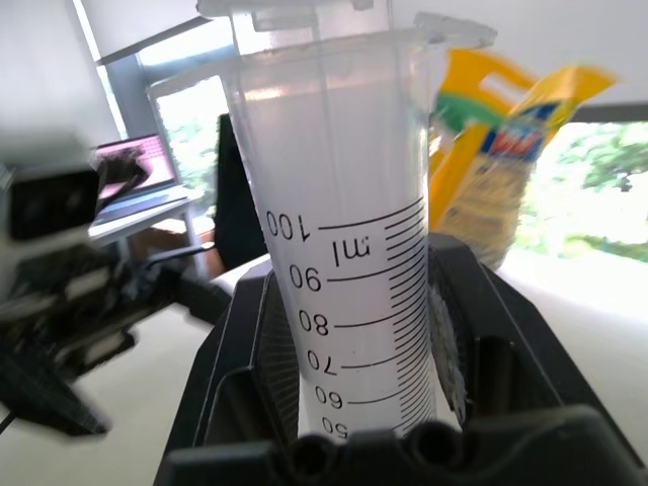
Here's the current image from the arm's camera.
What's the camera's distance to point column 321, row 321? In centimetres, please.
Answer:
7.8 cm
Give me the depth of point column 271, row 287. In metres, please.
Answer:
0.081 m
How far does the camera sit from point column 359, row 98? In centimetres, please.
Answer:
6.3 cm
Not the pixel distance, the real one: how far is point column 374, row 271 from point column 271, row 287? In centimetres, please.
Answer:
2.2 cm
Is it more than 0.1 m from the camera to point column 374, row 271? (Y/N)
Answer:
N
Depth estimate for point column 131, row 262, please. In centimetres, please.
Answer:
20.9 cm
